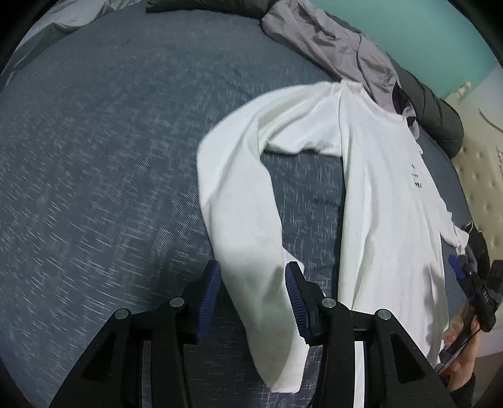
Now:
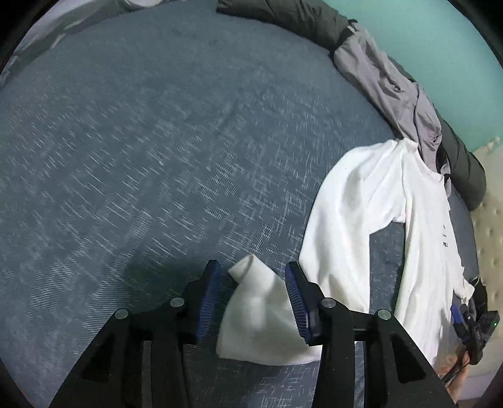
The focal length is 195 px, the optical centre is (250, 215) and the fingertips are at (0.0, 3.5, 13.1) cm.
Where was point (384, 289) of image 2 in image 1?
[315, 233]
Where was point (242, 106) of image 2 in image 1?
[130, 86]
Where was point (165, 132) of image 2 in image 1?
[66, 125]
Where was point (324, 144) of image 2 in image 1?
[211, 94]
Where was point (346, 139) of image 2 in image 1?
[249, 84]
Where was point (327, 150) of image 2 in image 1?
[214, 98]
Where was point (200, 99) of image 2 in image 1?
[97, 91]
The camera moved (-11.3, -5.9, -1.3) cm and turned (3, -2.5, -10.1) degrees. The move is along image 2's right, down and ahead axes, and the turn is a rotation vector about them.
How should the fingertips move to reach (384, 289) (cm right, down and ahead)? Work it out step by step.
Match in image 1: (315, 233)
Lens distortion: too large to triangulate
Depth by eye ≈ 19.5 cm
Right of the camera ≈ 17.3 cm
Down from the camera ≈ 9.6 cm
From the fingertips = (right, down, depth) − fingertips = (17.3, 9.6, 19.5) − (0.0, 3.5, 13.1) = (17.3, 6.1, 6.4) cm
If I closed now, would that point be between the fingertips? no
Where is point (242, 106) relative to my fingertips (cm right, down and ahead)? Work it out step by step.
Match in image 1: (130, 86)
Lens distortion: too large to triangulate
Depth by eye ≈ 21.1 cm
Right of the camera ≈ -1.1 cm
Down from the camera ≈ -13.2 cm
From the fingertips = (right, down, depth) − fingertips = (-1.1, -13.2, 21.1) − (0.0, 3.5, 13.1) = (-1.1, -16.7, 8.0) cm
If I closed now, would that point be between the fingertips? no
